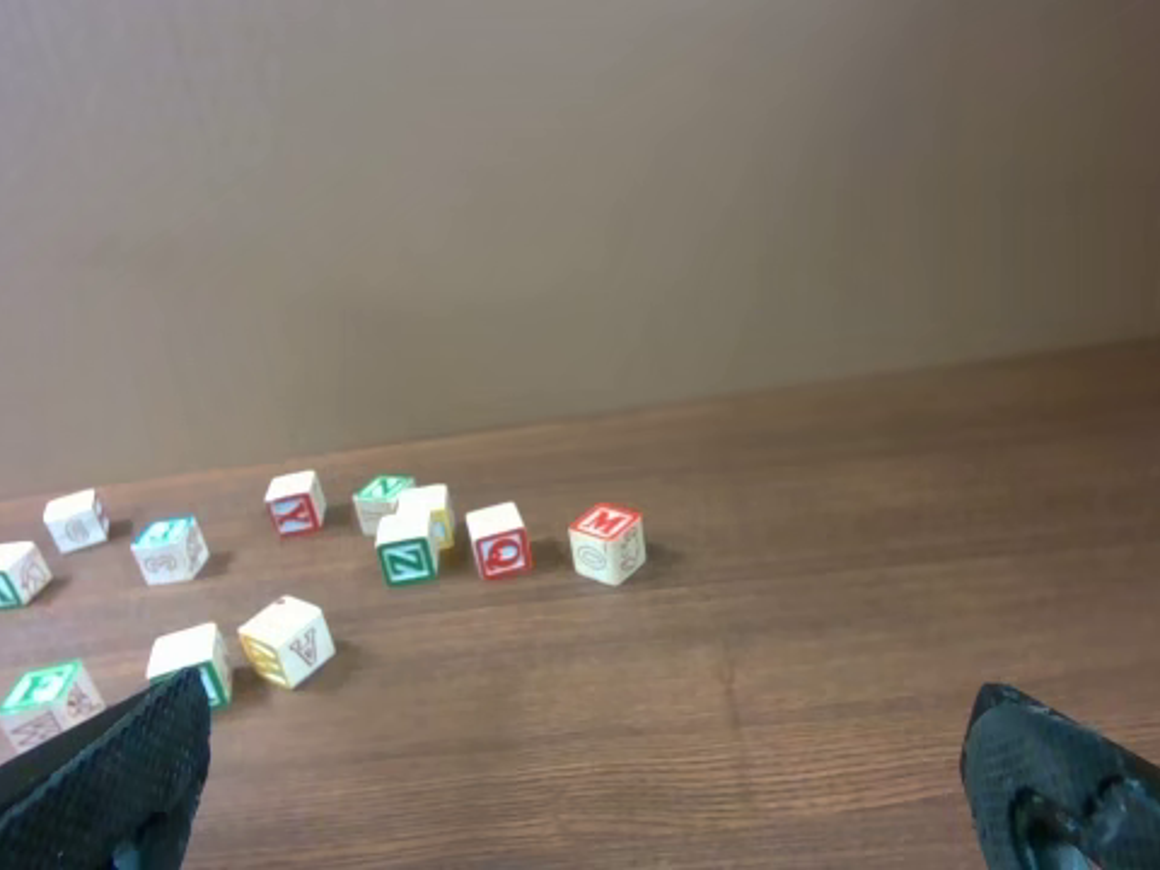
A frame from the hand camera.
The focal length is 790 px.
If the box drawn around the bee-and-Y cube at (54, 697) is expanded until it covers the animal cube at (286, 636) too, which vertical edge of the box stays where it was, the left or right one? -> Left.
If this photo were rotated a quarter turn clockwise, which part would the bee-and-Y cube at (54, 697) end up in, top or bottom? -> Top.
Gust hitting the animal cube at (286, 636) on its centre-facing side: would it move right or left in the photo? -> Left.
